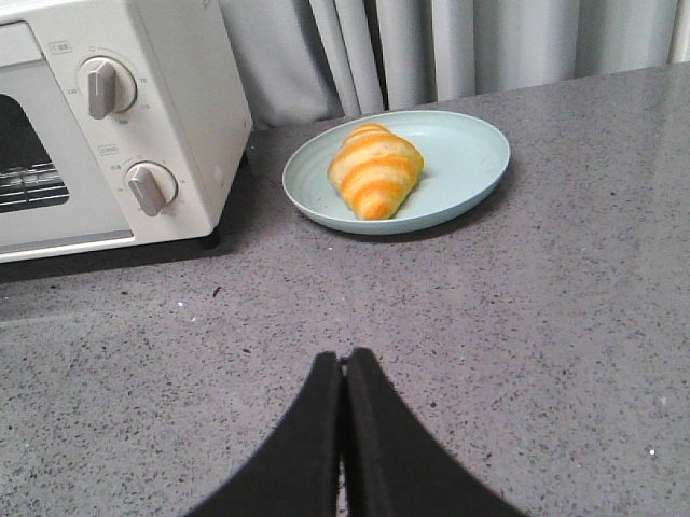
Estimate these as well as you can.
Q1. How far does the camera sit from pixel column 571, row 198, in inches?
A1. 16.3

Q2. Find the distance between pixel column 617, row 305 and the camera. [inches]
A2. 12.6

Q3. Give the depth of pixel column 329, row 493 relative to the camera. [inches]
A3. 2.6

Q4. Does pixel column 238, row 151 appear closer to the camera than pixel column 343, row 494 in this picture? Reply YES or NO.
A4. NO.

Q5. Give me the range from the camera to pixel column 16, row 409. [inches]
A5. 13.1

